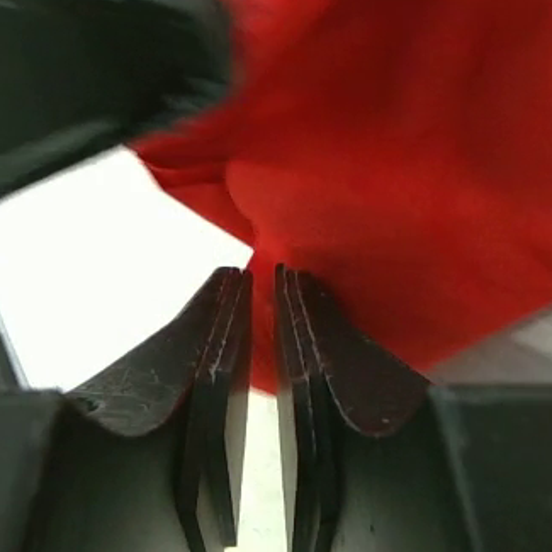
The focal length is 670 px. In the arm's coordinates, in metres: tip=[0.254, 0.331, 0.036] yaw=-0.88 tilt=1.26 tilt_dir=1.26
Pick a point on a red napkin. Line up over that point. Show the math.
Red napkin: at (532, 5)
Going straight down, the gripper lands at: (255, 273)
Offset right in the picture ~ 0.062 m
Offset up in the picture ~ 0.046 m
Picture right, in the arm's axes = (cos(yaw), sin(yaw)) = (cos(-0.88), sin(-0.88)) = (0.637, -0.771)
Picture up, in the arm's axes = (-sin(yaw), cos(yaw)) = (0.771, 0.637)
Move = offset right * picture right + offset up * picture up = 0.062 * (0.637, -0.771) + 0.046 * (0.771, 0.637) = (0.075, -0.019) m
New position = tip + move = (0.254, 0.331) + (0.075, -0.019) = (0.329, 0.312) m
Length of the move = sqrt(0.075**2 + (-0.019)**2) = 0.077 m
Lined up already (within 0.02 m)? 0.077 >= 0.02, so no
